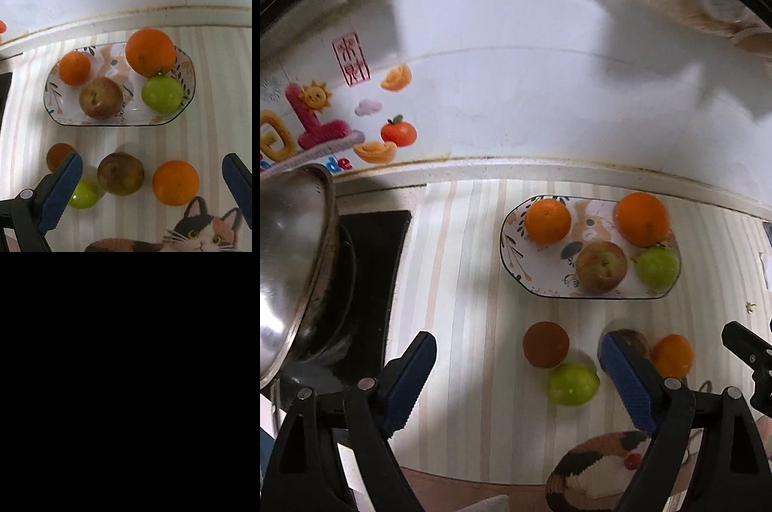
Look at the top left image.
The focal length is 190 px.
the green apple at (162, 94) camera range: 0.262 m
distant one of the plate at (185, 106), the brown pear at (120, 173): the plate
est. distance the plate at (185, 106) to the brown pear at (120, 173): 0.134 m
object width the green apple at (162, 94): 0.061 m
